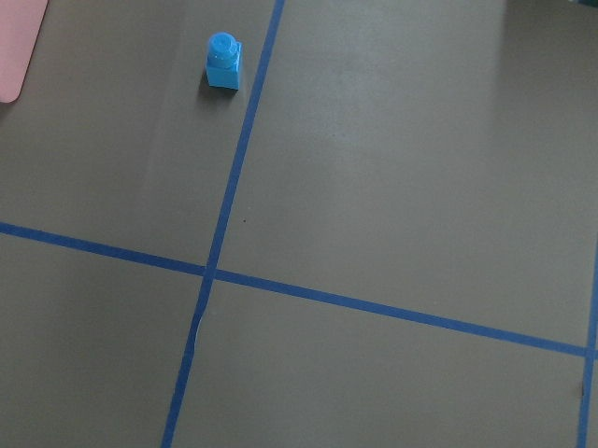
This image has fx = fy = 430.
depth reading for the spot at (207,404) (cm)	40.1
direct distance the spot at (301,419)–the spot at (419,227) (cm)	22.3
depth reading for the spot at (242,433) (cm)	40.1
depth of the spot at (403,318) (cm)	43.3
